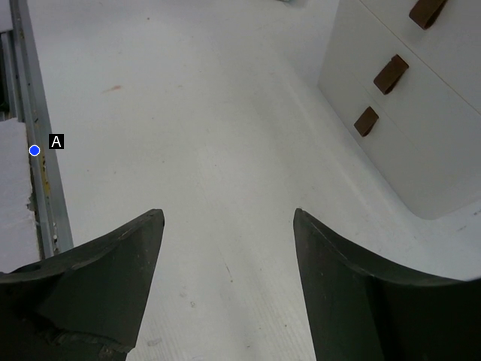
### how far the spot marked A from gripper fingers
around 402 mm

